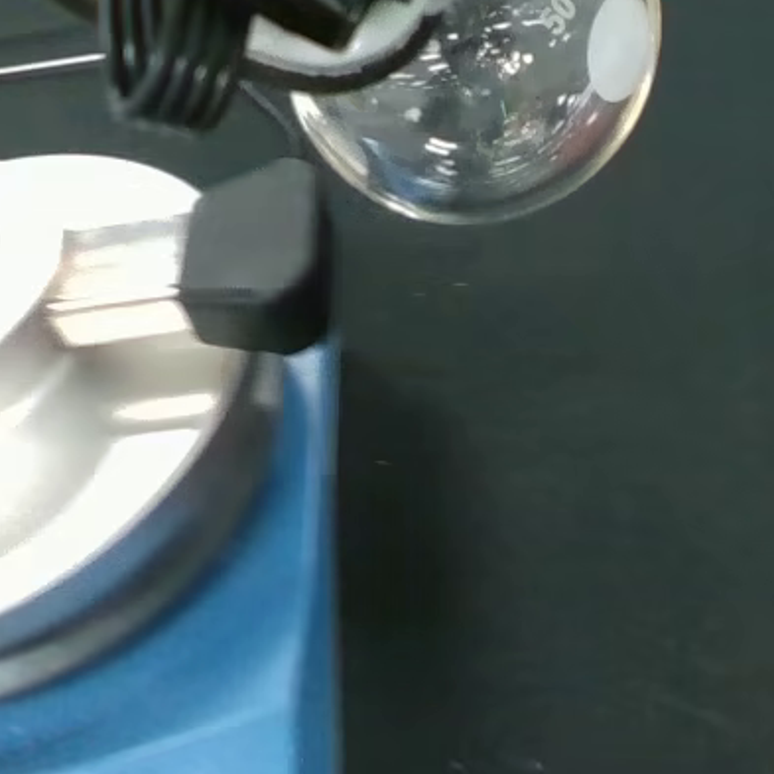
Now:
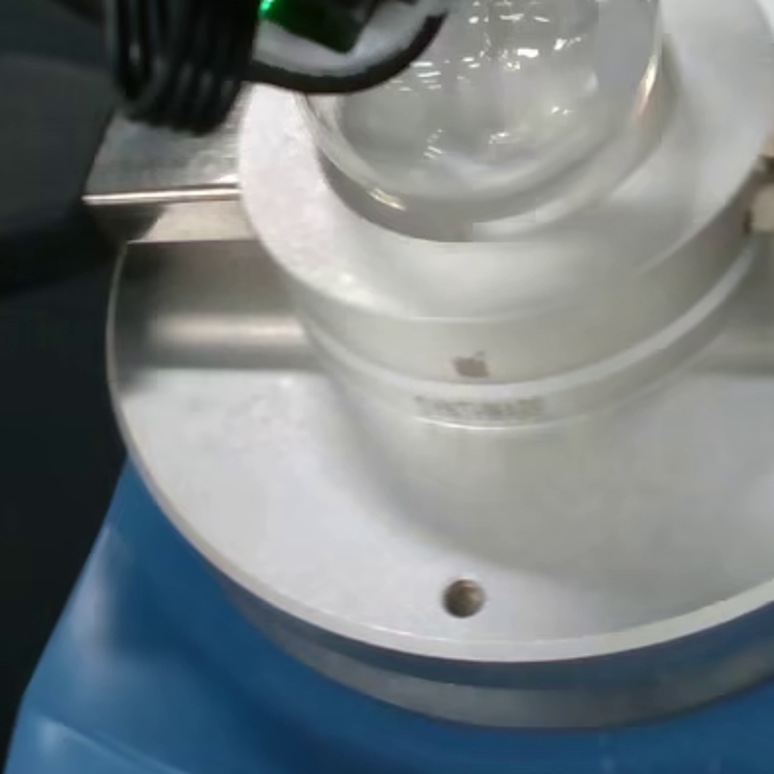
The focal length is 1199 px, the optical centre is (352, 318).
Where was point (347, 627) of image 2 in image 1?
out of view
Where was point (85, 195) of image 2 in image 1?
out of view
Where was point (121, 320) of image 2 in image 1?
out of view
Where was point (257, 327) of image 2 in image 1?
out of view
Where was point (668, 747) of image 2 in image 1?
[45, 708]
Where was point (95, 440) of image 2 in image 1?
out of view
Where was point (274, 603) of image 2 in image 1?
out of view
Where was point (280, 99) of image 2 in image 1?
out of view
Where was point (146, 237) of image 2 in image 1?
out of view
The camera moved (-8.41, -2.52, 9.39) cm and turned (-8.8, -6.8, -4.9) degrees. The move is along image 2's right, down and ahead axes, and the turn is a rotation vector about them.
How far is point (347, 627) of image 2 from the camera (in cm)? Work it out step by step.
In image 1: out of view, so can't triangulate
Depth ≈ 16.3 cm
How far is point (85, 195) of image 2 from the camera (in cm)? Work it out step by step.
In image 1: out of view, so can't triangulate
Depth ≈ 19.1 cm
